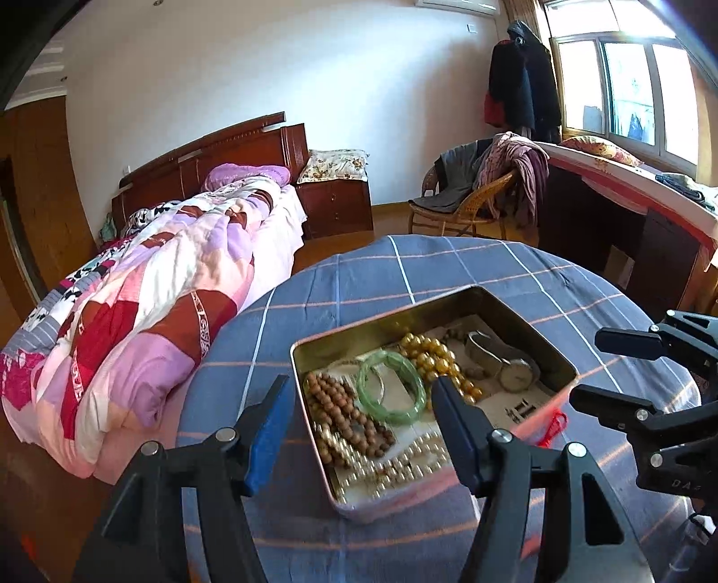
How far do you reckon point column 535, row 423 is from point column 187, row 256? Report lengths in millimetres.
827 millimetres
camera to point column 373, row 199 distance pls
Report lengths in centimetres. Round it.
232 centimetres
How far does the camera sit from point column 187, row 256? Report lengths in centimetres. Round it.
66 centimetres
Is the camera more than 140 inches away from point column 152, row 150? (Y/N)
N
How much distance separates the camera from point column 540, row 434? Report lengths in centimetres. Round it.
16 centimetres
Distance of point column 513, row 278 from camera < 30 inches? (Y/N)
Y
